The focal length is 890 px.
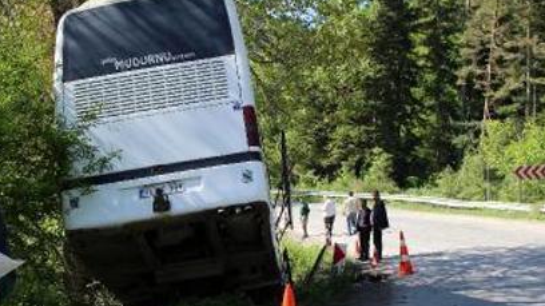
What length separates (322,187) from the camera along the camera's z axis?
60.7 meters

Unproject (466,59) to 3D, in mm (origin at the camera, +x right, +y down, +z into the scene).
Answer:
(13703, -6597, 63527)

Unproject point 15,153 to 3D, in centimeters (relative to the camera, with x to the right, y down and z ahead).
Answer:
(-290, 0, 992)

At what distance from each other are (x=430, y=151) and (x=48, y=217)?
2172 inches

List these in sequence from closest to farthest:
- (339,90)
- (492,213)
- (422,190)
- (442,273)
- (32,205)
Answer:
(32,205)
(442,273)
(339,90)
(492,213)
(422,190)

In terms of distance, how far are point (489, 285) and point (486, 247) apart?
7.36 meters

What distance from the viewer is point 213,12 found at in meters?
10.3

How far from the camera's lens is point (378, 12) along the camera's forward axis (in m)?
55.6

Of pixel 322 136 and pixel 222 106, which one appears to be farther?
pixel 322 136

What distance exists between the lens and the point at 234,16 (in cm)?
1046

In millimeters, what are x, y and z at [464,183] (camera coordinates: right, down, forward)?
(10510, 1692, 49258)

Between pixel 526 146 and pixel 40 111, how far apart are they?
33.5 metres

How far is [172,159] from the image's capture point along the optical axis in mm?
9753

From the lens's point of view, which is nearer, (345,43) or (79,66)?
(79,66)

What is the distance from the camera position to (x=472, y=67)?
61160mm

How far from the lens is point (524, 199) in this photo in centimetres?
3964

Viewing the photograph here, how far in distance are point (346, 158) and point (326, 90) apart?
4053 cm

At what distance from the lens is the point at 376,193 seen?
20004 mm

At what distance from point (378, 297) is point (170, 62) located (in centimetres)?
538

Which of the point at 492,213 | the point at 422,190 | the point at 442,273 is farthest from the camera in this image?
the point at 422,190

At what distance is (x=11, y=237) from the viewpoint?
32.3 feet

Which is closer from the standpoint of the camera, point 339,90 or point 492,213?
point 339,90

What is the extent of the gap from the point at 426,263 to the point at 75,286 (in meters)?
8.92
